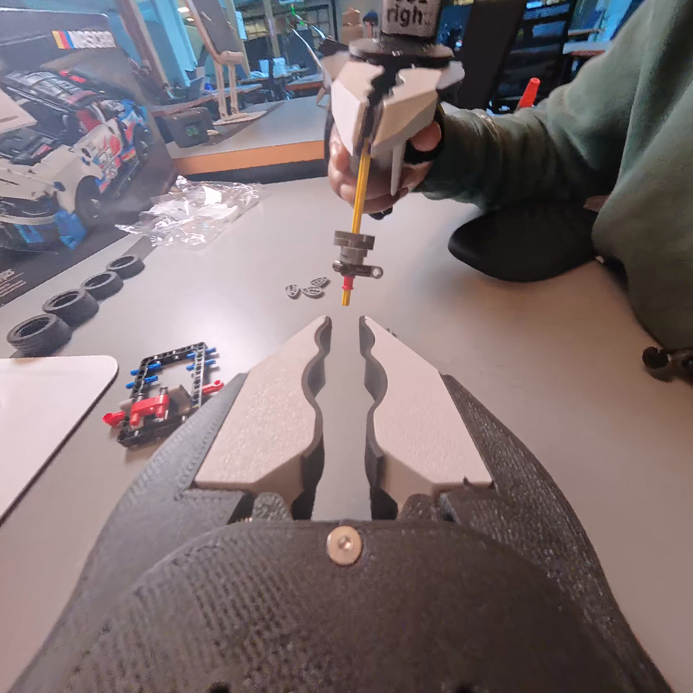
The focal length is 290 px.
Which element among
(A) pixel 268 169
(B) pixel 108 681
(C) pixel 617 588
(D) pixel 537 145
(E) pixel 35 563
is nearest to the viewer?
(B) pixel 108 681

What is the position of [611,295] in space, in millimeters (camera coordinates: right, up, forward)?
(241, 47, 264)

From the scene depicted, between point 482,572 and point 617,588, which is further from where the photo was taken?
point 617,588

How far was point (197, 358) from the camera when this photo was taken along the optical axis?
252mm

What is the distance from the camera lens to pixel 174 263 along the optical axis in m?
0.407

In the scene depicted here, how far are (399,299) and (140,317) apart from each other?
0.282 meters

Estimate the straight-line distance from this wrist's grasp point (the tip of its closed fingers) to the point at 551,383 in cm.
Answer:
16.0

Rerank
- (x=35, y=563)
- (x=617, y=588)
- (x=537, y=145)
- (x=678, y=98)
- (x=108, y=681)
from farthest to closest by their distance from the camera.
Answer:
(x=537, y=145)
(x=678, y=98)
(x=35, y=563)
(x=617, y=588)
(x=108, y=681)

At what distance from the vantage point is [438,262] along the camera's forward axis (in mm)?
337

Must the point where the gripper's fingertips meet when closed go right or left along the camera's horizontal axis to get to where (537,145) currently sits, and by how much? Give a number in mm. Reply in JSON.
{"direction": "right", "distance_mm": 212}

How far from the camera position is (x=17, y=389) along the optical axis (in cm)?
25.5

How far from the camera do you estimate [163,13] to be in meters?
4.614

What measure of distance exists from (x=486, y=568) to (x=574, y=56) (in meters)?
4.011

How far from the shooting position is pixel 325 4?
440.6 centimetres

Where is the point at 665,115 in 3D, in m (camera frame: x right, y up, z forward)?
(0.261, 0.189, 0.238)

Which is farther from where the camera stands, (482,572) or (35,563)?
(35,563)

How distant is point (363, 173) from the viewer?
0.152 meters

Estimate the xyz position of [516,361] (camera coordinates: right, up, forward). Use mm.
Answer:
(131, -12, 223)

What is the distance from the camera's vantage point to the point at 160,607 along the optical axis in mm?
43

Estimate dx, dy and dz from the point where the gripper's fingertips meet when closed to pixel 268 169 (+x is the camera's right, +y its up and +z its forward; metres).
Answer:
(-0.170, 0.370, 0.480)

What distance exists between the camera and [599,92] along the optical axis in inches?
11.15

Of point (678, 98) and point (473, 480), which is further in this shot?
point (678, 98)

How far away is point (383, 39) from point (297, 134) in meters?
0.534

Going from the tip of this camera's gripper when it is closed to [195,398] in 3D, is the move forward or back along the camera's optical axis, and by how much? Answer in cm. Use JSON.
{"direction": "forward", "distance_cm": 6.7}

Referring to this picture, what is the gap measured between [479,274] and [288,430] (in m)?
0.297

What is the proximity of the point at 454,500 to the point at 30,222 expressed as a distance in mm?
583

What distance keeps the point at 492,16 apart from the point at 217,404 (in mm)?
1333
